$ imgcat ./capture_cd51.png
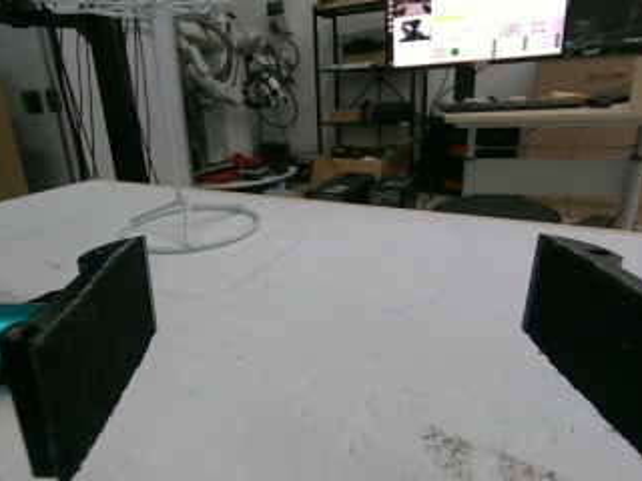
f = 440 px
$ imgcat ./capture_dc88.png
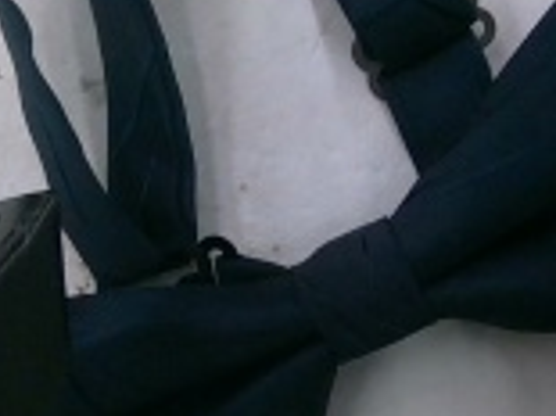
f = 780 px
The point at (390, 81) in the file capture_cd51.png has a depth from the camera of 3.025 m.
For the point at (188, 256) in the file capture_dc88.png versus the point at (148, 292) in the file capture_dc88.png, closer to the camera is the point at (148, 292) in the file capture_dc88.png.
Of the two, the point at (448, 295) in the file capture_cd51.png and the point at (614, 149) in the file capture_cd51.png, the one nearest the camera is the point at (448, 295) in the file capture_cd51.png.
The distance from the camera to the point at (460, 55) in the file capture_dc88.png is 0.128 m.
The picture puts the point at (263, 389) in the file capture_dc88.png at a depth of 0.117 m.
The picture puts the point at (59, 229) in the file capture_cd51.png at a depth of 0.443 m.
